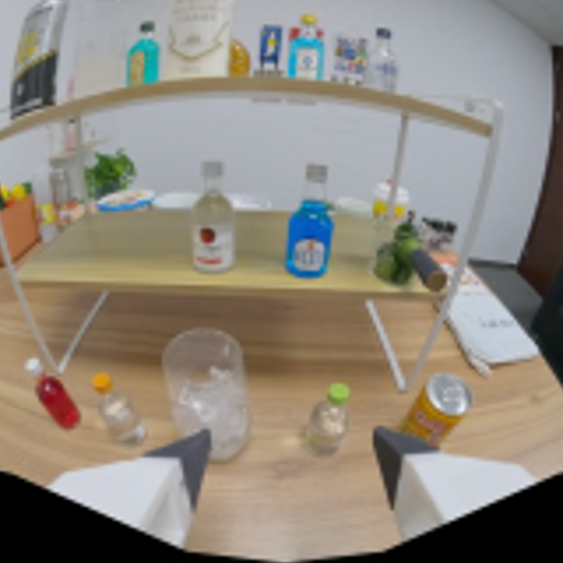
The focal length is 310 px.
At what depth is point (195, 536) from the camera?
196 millimetres

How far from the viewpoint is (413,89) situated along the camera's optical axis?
5.426 ft

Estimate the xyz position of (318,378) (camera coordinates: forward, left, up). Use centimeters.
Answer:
(37.9, -4.7, -12.4)

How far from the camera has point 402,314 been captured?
0.505m

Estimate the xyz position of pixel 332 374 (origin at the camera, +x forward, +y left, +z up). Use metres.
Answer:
(0.386, -0.067, -0.122)

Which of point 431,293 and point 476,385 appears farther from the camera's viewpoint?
point 476,385

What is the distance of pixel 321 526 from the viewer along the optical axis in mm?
216

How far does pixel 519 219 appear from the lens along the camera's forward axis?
2.165 m

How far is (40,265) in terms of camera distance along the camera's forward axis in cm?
27.3

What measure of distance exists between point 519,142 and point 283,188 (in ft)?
6.794

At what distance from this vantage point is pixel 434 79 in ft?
5.229

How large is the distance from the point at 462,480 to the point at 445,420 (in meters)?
0.208

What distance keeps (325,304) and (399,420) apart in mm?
242

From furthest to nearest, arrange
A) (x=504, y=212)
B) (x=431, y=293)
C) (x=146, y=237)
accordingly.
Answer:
1. (x=504, y=212)
2. (x=146, y=237)
3. (x=431, y=293)

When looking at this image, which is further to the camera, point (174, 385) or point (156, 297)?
point (156, 297)

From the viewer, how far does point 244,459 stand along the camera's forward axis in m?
0.278

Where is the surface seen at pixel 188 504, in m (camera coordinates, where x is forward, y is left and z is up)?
(0.088, 0.035, -0.083)

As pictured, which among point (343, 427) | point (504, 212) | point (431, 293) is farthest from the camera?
point (504, 212)

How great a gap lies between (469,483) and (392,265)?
0.745 ft

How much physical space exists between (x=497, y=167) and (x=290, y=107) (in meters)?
1.728

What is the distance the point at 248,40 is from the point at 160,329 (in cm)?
191.2

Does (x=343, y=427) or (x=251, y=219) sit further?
(x=251, y=219)

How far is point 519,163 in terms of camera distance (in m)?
1.879
